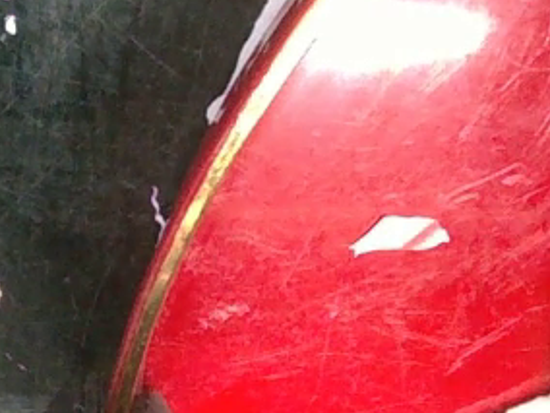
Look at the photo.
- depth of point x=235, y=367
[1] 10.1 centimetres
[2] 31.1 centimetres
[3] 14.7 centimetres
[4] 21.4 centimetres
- 3
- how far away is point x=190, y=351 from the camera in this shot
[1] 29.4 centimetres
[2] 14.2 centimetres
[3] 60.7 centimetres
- 2
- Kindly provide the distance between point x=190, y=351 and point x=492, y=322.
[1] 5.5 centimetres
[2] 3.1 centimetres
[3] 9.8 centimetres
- 1
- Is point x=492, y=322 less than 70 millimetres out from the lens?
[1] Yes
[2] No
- 2
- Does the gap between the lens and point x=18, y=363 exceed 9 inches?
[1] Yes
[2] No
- 2
